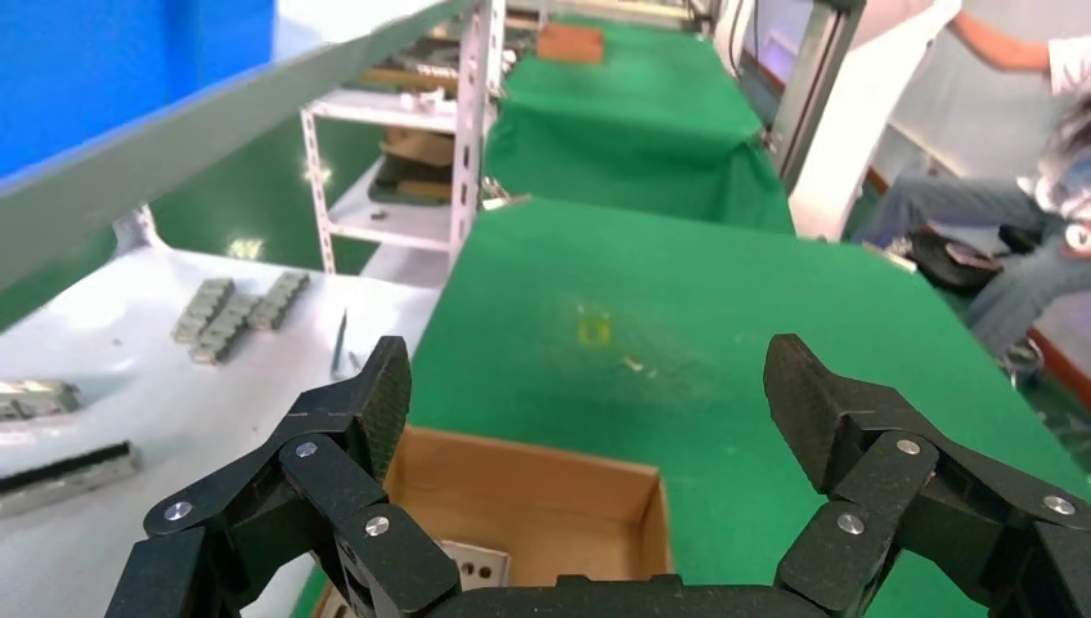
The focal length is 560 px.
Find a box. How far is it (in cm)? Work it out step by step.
Position in the image: (570, 44)
Opposite edges: (538, 40), (604, 45)
Apparent span = √((604 - 538)² + (45 - 40)²) = 66 px
Physical span ≈ 19.3 cm
Depth = focal length × physical span / apparent span = 560 × 19.3 / 66 = 163.8 cm
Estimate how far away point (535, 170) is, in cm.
128.2
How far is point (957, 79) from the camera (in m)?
2.728
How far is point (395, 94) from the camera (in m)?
1.411
